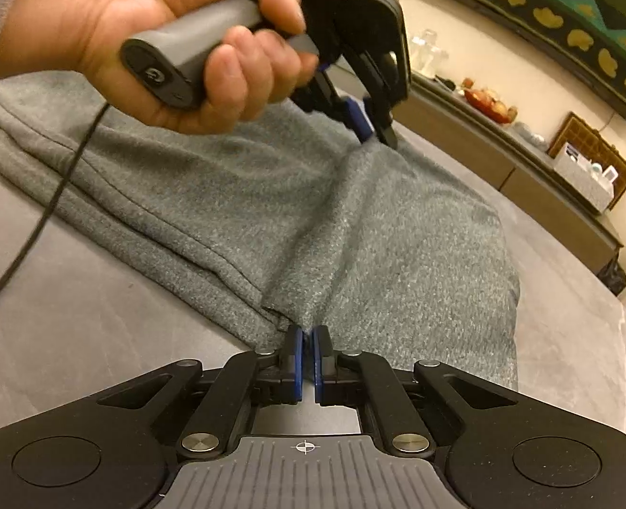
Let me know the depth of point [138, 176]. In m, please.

0.21 meters

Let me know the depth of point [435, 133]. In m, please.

1.22 meters

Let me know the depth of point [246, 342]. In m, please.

0.16 meters

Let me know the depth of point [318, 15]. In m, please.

0.17 meters

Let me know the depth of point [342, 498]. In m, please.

0.05 meters

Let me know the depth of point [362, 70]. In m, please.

0.19 meters

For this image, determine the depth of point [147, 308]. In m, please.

0.16 meters

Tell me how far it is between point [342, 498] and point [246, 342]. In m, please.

0.12 meters

